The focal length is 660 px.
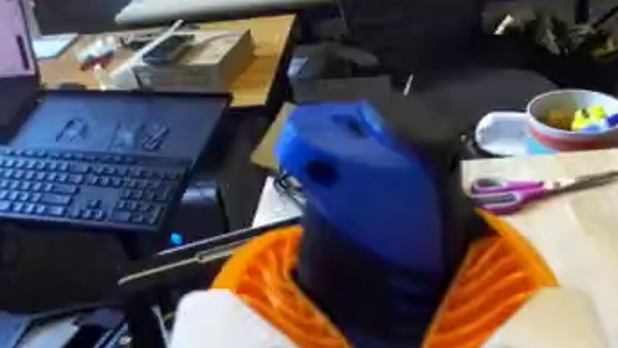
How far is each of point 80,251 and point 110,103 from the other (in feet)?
3.780

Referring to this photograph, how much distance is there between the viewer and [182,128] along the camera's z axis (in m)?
1.039

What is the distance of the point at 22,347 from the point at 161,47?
1.269 m

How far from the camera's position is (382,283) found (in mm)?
146

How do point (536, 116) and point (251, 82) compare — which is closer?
point (536, 116)

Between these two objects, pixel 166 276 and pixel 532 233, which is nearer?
pixel 166 276

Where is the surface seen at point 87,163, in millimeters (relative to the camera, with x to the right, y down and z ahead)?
(-319, -16, 1001)

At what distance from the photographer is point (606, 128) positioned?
92.0 cm

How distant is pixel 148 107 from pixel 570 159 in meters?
0.662

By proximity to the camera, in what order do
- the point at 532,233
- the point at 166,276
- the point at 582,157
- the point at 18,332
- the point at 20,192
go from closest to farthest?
the point at 166,276 < the point at 18,332 < the point at 532,233 < the point at 582,157 < the point at 20,192

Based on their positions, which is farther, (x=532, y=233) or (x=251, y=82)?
(x=251, y=82)

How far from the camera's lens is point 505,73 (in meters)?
1.962

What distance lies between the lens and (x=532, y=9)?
2.847 m

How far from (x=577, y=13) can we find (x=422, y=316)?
3020mm

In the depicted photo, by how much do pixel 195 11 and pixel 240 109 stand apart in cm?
88.0

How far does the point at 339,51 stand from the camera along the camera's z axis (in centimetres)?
198.3

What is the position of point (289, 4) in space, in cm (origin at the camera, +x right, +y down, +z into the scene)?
(-6.1, -55.2, 217.0)

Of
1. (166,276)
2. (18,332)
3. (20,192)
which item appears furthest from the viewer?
(20,192)

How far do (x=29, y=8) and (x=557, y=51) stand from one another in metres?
1.764

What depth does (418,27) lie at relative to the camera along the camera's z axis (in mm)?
2036

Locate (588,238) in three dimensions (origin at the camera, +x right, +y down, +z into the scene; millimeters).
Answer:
(325, 76, 737)

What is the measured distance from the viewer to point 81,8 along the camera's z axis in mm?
2747

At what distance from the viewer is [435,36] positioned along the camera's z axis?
2041 mm
